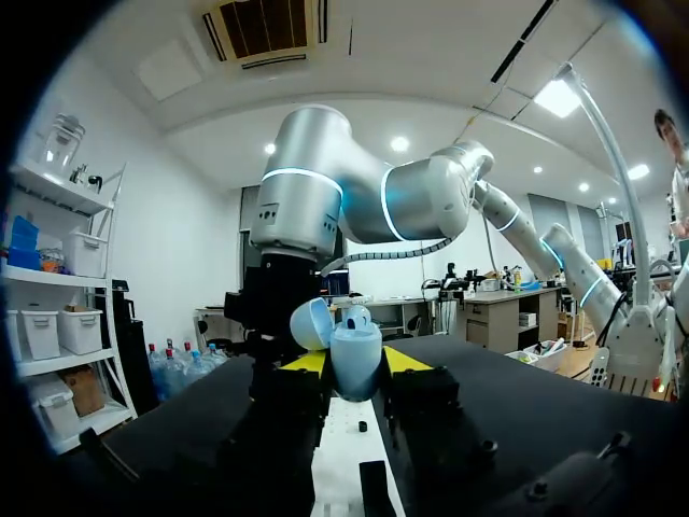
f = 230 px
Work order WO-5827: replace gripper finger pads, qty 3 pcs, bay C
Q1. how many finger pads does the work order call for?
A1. 3 pcs

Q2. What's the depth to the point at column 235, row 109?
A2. approximately 1.46 m

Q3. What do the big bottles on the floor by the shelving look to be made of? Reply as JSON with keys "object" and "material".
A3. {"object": "big bottles", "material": "clear plastic"}

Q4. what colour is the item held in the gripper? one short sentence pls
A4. The item in the gripper is light blue.

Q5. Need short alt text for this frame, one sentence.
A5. Wide-angle wrist view of a gripper holding a light blue object in a lab with silver robot arms.

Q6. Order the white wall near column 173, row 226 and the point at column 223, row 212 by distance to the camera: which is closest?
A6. the white wall near column 173, row 226

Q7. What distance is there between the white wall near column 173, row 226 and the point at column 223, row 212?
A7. approximately 1.14 m

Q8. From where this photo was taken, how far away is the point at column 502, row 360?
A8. approximately 0.38 m

